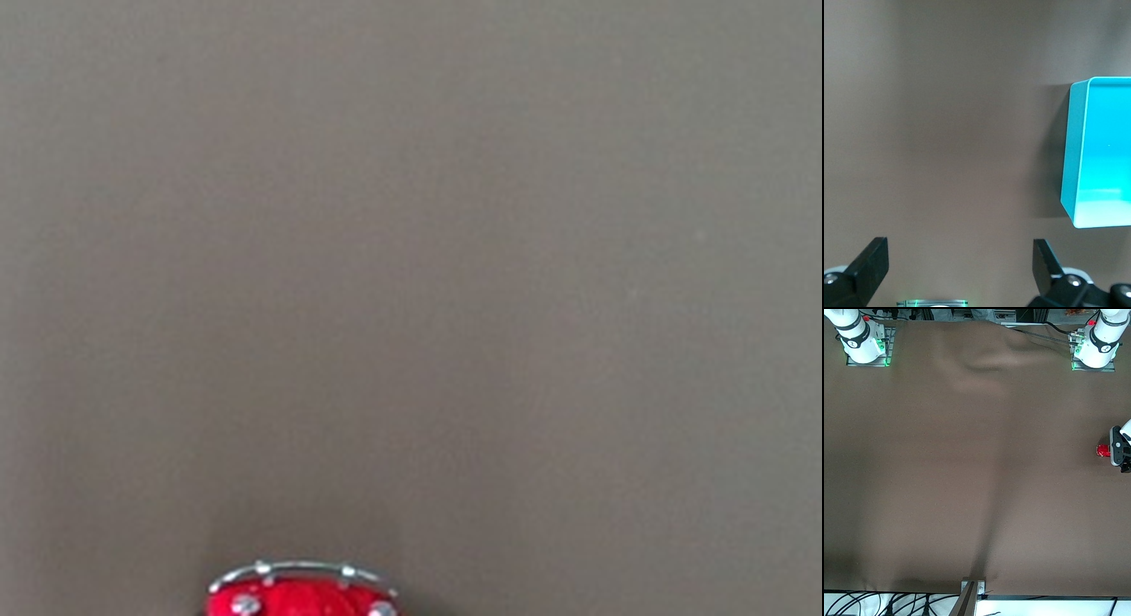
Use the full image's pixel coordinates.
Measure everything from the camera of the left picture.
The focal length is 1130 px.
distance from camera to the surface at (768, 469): 303 millimeters.
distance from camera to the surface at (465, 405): 273 millimeters.
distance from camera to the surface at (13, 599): 232 millimeters.
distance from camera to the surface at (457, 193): 274 millimeters.
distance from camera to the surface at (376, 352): 265 millimeters.
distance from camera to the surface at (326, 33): 264 millimeters.
